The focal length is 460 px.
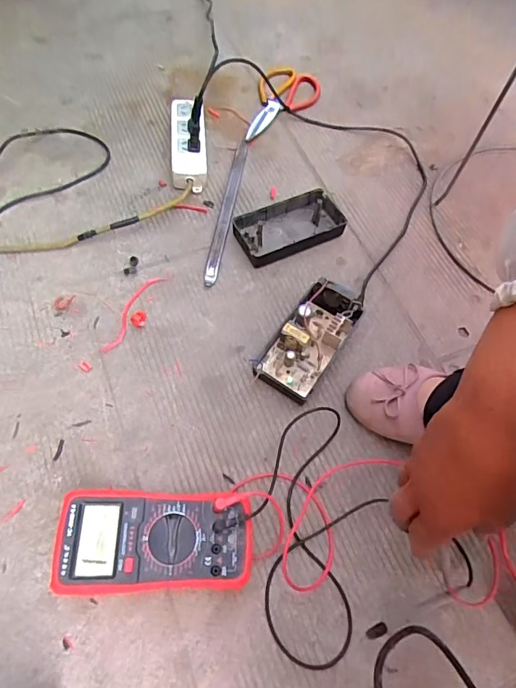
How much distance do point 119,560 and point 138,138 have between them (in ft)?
2.075

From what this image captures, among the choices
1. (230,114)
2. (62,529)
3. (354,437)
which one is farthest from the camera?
(230,114)

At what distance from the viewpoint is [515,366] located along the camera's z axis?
10.73 inches

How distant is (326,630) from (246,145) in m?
0.665

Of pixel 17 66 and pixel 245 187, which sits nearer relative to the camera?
pixel 245 187

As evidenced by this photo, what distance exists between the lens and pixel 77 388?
1.820ft

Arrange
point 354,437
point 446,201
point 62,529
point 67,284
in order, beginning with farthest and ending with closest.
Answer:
point 446,201 → point 67,284 → point 354,437 → point 62,529

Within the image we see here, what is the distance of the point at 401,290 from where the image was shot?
640 millimetres

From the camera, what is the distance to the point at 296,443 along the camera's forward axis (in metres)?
0.538

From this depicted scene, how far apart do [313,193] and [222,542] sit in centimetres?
48.9

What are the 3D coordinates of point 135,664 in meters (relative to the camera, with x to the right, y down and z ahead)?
(-0.115, 0.303, 0.434)

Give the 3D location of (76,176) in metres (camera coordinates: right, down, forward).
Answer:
(-0.278, -0.257, 0.704)

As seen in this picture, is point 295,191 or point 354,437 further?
point 295,191

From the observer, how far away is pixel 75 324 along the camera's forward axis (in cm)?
59.2

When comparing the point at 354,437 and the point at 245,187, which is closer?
the point at 354,437

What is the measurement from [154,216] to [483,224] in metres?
0.485

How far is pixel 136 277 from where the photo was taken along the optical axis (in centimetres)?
62.9

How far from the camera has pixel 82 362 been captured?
565 millimetres

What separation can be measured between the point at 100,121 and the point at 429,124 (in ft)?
1.822

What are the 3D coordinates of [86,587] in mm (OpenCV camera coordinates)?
(-157, 223, 421)

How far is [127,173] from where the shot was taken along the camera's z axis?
28.13 inches

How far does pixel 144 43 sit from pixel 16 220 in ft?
1.603

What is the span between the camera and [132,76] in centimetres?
84.0
